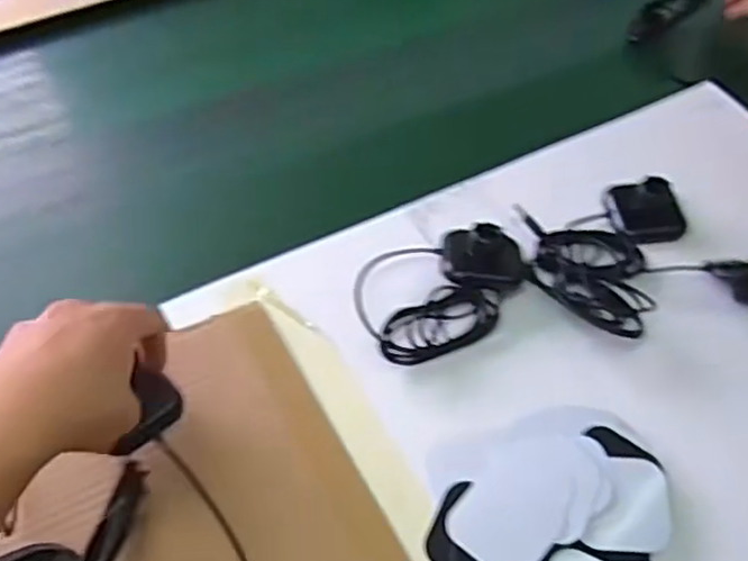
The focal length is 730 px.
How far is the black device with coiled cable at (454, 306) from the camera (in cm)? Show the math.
Opposite edges: (361, 321), (528, 265)
Physical size ≈ 12.3 cm
Size in the image = √((528 − 361)² + (321 − 265)²) = 176 px
Distance = focal length × physical size / size in the image = 730 × 12.3 / 176 = 51.0 cm
